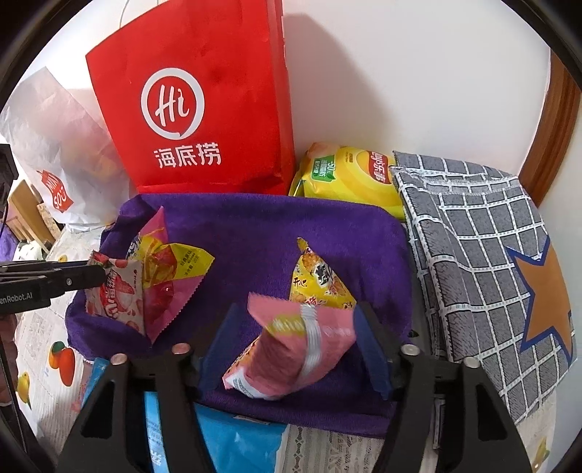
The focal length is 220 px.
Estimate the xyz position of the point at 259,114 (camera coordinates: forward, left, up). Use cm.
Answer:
(17.3, 3.2, 11.9)

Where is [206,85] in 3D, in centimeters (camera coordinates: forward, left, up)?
(15.1, 8.0, 14.6)

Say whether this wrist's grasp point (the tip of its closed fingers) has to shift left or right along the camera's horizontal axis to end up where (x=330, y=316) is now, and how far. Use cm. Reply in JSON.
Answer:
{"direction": "right", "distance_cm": 2.0}

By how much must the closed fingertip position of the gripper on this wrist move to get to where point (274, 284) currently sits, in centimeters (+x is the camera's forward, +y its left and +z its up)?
(7.7, 2.1, 0.2)

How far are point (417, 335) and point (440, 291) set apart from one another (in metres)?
0.05

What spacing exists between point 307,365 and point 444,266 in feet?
0.42

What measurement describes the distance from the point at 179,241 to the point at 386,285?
0.23 metres

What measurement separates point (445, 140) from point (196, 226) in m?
0.39

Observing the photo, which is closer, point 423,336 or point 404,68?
point 423,336

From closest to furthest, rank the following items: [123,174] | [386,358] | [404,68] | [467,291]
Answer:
[386,358] < [467,291] < [404,68] < [123,174]

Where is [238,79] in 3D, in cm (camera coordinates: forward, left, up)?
(14.7, 4.8, 14.2)

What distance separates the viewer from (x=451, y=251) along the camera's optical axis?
0.527ft

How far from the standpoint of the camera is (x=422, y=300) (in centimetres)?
19.0

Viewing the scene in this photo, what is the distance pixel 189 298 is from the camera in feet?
0.60

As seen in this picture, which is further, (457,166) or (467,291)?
(457,166)

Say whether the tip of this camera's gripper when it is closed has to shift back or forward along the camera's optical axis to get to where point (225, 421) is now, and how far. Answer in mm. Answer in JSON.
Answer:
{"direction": "back", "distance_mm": 37}

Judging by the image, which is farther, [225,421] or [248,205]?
[248,205]

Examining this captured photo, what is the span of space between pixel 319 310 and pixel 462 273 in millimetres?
142

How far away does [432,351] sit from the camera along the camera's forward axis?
0.497ft

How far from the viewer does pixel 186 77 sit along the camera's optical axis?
14.3cm

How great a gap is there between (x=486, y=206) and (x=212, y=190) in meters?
0.35

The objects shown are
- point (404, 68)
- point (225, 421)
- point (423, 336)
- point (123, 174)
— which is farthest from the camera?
point (123, 174)

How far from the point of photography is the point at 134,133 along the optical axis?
0.622ft

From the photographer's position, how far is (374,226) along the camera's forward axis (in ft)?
0.71

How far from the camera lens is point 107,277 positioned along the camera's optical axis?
0.447 feet

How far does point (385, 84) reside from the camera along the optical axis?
0.727 ft

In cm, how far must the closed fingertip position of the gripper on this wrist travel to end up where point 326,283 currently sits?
3.4
